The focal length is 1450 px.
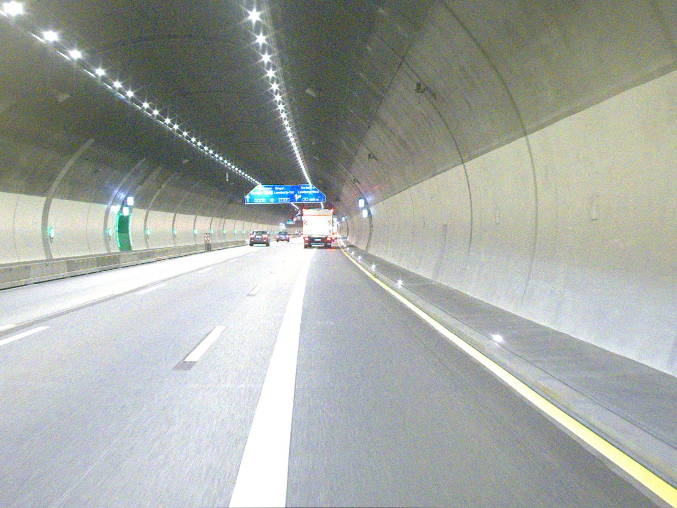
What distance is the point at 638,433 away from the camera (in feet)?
34.8

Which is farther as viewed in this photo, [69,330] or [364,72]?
[364,72]

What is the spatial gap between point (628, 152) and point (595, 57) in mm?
1255

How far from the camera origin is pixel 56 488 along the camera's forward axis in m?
8.62

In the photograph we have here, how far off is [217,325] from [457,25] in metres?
6.79

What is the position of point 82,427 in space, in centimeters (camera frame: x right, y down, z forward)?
(-198, 133, 1118)

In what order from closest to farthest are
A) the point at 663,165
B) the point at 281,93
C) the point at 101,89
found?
the point at 663,165 < the point at 101,89 < the point at 281,93

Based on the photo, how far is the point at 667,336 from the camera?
49.2 ft

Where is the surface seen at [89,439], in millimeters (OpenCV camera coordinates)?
(-1832, 1356, 10650)

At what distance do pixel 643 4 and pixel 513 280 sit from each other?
1283cm

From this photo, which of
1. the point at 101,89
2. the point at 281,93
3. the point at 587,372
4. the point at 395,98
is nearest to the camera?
the point at 587,372

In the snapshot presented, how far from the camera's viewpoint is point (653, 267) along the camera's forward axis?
53.2 feet

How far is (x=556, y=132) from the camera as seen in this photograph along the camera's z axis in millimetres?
22206

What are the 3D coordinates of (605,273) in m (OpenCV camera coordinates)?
(3.45, 0.25, 18.80)

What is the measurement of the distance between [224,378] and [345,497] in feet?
21.9

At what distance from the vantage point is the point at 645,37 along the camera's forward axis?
597 inches

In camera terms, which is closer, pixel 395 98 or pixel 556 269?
pixel 556 269

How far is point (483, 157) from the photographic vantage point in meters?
31.9

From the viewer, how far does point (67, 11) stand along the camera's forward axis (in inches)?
1640

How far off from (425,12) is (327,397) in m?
14.8

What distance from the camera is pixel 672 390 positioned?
509 inches

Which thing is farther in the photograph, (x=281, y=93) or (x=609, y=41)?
(x=281, y=93)

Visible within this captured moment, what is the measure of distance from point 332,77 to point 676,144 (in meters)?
36.1
